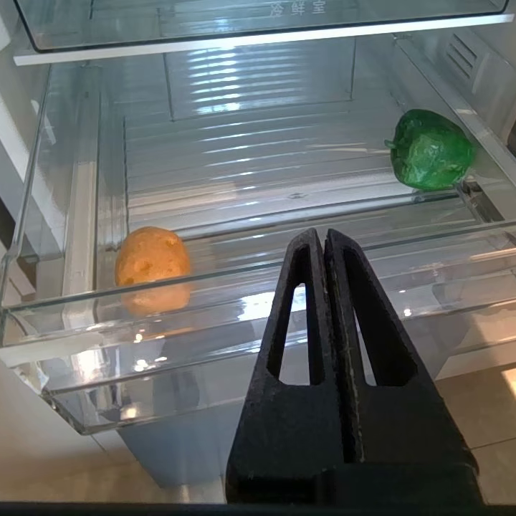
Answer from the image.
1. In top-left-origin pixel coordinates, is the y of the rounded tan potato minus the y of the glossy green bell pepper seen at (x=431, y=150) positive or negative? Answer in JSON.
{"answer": "positive"}
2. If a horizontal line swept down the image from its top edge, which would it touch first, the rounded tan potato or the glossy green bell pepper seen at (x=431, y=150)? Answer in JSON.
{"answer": "the glossy green bell pepper"}
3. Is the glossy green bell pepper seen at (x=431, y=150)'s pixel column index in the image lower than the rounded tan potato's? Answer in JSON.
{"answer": "no"}
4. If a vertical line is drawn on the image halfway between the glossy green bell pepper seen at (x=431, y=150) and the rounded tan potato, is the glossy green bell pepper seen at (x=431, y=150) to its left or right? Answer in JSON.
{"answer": "right"}
